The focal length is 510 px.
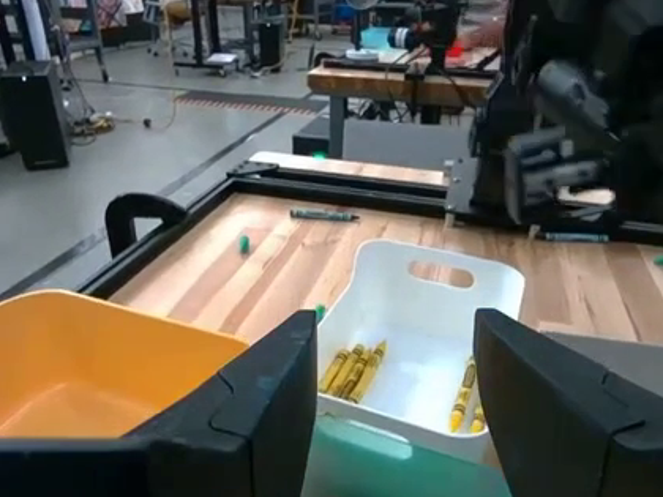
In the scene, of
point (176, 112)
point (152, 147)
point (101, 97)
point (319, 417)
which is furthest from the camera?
point (101, 97)

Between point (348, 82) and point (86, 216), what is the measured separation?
1.68 metres

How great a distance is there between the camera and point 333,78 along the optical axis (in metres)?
1.65

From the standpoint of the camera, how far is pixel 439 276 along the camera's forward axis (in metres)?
0.48

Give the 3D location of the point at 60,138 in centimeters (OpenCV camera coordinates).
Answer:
(-167.3, -68.5, 322.2)

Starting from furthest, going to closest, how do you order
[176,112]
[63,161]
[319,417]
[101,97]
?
[101,97] → [176,112] → [63,161] → [319,417]

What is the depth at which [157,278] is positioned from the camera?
545 millimetres

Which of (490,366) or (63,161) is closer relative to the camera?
(490,366)

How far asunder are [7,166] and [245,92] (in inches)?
88.88

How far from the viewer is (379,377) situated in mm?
412

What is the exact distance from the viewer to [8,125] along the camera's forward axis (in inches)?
123.83

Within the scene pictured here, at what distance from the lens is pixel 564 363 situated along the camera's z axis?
7.7 cm

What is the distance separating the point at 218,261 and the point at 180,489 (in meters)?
0.55

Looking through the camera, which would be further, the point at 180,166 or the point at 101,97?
the point at 101,97

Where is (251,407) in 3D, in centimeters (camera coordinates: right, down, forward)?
(-1.0, 2.0, 6.5)

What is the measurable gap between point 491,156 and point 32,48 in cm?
414.4

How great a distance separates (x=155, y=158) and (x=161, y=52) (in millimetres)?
3250

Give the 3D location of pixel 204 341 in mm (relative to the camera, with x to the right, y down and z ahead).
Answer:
(-83, 61, 341)

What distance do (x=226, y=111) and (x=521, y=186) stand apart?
14.588 feet

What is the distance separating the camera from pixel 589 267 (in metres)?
0.57

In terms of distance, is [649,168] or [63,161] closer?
[649,168]

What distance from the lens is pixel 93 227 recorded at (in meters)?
2.53

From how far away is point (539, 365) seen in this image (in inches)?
3.03
